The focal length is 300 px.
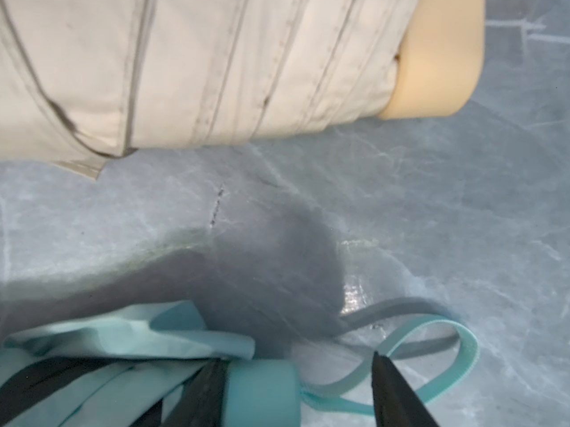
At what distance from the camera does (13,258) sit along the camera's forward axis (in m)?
0.112

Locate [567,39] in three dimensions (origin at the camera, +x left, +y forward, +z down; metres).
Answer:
(-0.106, 0.104, -0.061)

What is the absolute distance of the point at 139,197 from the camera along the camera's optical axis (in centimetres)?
10.9

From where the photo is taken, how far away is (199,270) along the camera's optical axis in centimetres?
11.5

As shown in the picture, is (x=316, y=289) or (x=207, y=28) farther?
(x=316, y=289)

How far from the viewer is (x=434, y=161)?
0.364 feet

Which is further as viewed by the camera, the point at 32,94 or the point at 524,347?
the point at 524,347

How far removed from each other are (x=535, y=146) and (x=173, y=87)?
0.429 ft

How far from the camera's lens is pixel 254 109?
72 mm

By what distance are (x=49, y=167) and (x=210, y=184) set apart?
0.054 meters

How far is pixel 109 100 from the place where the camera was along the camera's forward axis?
2.59 inches

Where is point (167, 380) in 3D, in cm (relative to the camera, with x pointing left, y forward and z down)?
(3.4, 9.1, 4.6)

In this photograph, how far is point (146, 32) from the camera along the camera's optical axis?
6.1cm

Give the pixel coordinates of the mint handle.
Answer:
(259,405)

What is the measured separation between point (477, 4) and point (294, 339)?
4.62 inches

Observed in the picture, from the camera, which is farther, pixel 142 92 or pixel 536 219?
pixel 536 219

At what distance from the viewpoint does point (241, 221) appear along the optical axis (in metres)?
0.112

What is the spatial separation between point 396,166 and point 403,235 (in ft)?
0.085
